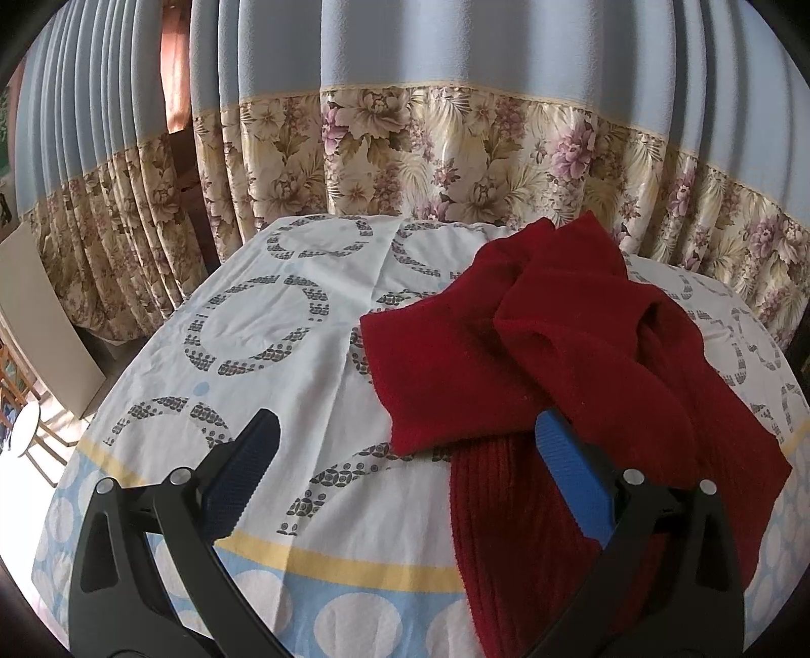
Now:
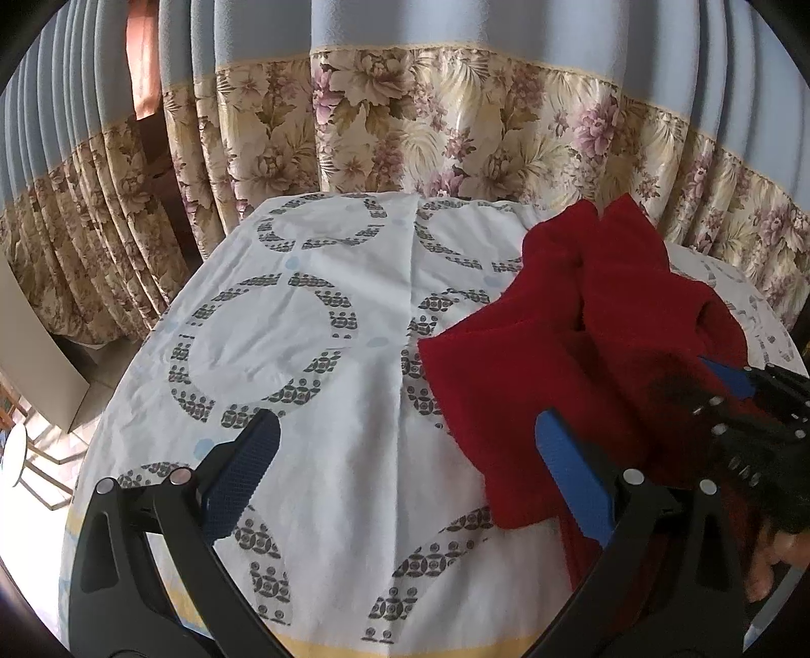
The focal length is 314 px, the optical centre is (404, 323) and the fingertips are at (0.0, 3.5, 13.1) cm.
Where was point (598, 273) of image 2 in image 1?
[531, 275]
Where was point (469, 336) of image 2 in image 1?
[394, 316]
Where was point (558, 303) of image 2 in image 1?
[482, 296]
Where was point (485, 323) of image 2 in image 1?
[418, 310]
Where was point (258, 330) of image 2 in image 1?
[255, 314]
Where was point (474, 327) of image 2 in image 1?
[402, 312]
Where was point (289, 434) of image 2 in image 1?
[262, 381]
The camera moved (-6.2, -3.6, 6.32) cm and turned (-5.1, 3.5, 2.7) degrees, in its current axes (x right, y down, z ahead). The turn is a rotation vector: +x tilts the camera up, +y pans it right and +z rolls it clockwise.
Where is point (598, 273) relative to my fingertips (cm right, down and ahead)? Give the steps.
Match in image 1: (531, 275)
Lens distortion: too large to triangulate
Depth by eye: about 22.6 cm
Right of the camera: about 16.4 cm
Down from the camera: about -4.3 cm
Offset = (right, down, depth) - fingertips = (16.4, -4.3, 22.6) - (0.0, 3.5, 13.1) = (16.4, -7.8, 9.5) cm
Is that point where the fingertips would close? no
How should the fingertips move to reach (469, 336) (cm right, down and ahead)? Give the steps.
Match in image 1: (394, 316)
Lens distortion: small
Corrected for the turn = (394, 316) rotated by (5.1, -3.5, -2.7) degrees = (374, 289)
Shift in x = 374 - 469 = -95 px
Pixels from centre = 374 - 404 = -30 px
Depth = (focal length * move right - pixels from centre * move ahead) / shift = (314 * (-6.2) - (-30) * 6.32) / (-95) = (-1946.8 - (-189.6)) / (-95) = -1757.2 / (-95) = 18.5 cm
Right of the camera = (x - centre x) * depth / focal length = (469 - 404) * 18.5 / 314 = 3.8 cm
Down from the camera = (y - centre y) * depth / focal length = (336 - 323) * 18.5 / 314 = 0.8 cm
Offset = (right, down, depth) - fingertips = (3.8, 0.8, 18.5) - (0.0, 3.5, 13.1) = (3.8, -2.7, 5.4) cm
Is that point where the fingertips would close? no
